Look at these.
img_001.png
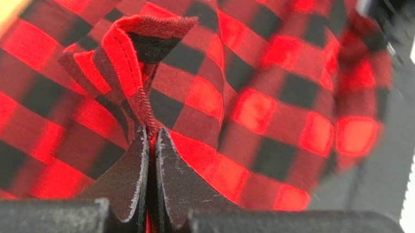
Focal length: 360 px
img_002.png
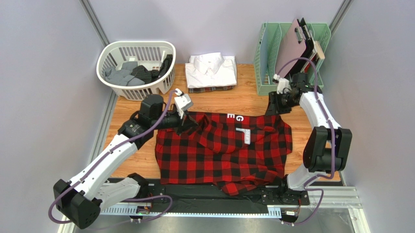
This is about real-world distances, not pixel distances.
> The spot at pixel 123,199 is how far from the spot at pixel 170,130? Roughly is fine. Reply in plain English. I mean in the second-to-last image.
Just about 28cm.
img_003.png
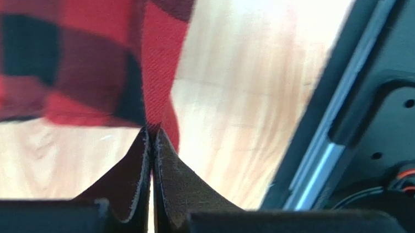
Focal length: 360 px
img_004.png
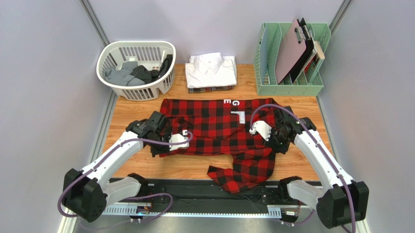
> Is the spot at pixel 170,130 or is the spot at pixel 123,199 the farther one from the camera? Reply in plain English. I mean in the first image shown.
The spot at pixel 170,130 is the more distant one.
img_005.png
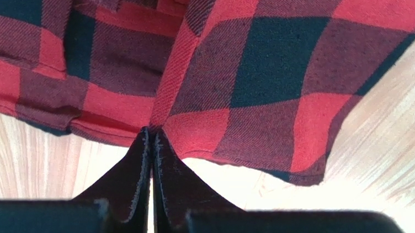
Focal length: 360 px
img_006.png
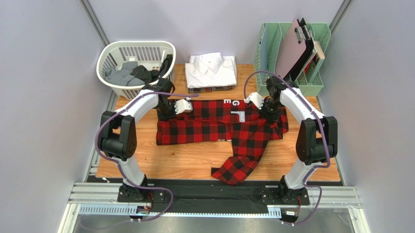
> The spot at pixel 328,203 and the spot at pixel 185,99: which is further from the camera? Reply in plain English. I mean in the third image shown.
The spot at pixel 328,203 sits farther back.
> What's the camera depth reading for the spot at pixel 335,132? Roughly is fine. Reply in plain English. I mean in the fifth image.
Maybe 22cm.
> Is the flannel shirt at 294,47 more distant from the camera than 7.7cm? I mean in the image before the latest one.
Yes
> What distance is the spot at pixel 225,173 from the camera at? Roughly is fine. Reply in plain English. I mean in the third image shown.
The spot at pixel 225,173 sits about 26cm away.
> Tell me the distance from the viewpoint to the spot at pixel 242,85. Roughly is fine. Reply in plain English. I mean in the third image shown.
Somewhere near 22cm.
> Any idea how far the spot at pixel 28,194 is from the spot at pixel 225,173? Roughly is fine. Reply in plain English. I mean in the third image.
That's roughly 15cm.
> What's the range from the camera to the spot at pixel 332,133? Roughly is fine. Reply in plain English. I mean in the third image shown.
Roughly 24cm.
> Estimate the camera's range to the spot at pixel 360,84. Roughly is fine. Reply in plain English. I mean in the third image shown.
22cm from the camera.
